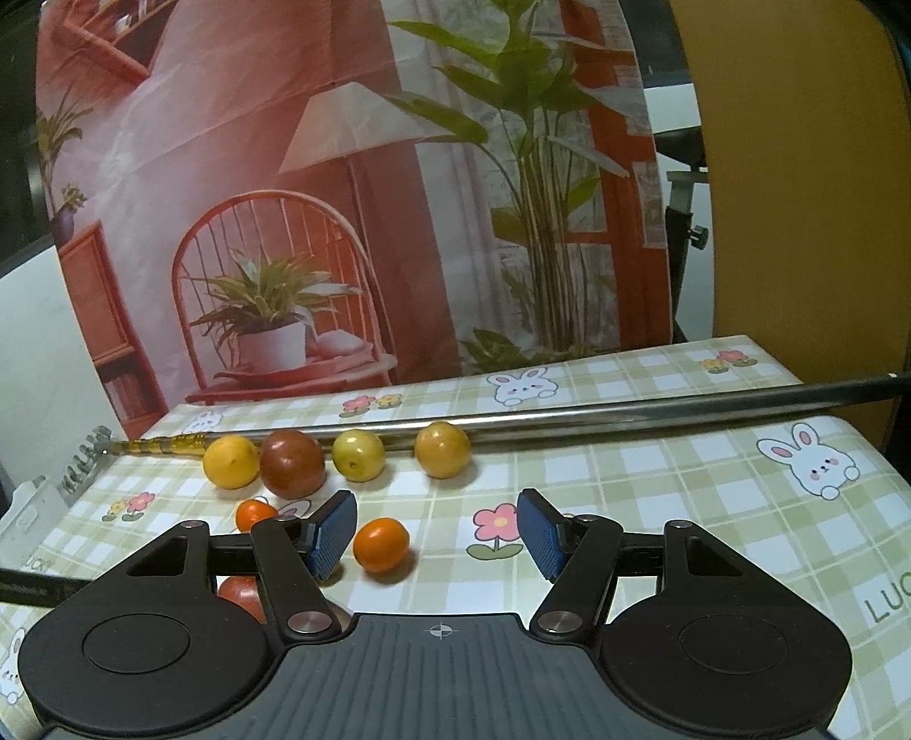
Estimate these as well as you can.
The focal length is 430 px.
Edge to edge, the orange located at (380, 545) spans 4.0 centimetres.
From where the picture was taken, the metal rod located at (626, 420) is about 34.2 centimetres away.
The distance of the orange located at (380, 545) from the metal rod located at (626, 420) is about 22.6 centimetres.
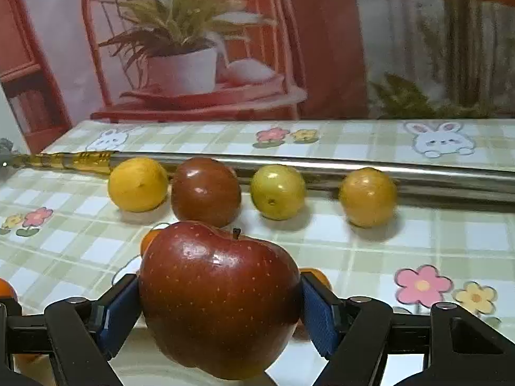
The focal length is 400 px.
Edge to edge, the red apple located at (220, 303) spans 5.3 centimetres.
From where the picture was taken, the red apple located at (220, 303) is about 11.3 centimetres away.
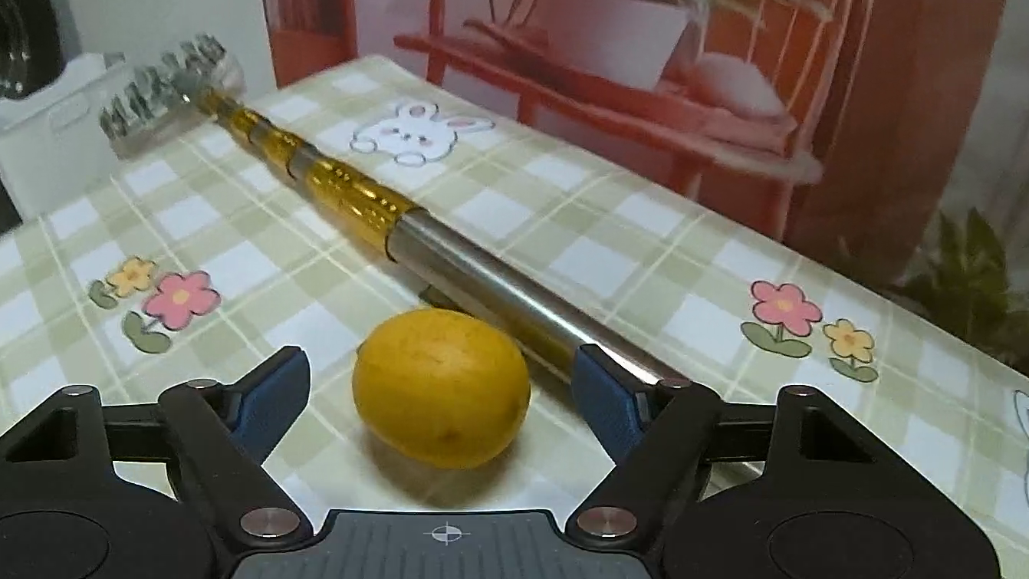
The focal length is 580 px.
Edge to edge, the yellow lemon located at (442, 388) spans 6.0 centimetres.
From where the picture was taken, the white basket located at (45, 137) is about 88.2 centimetres away.
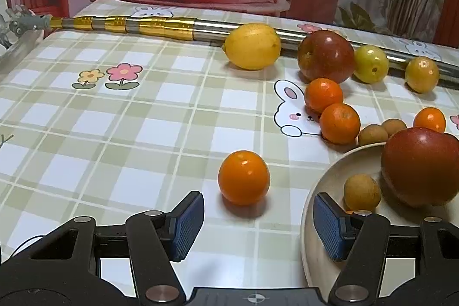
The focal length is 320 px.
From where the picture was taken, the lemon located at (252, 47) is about 33.9 centimetres away.
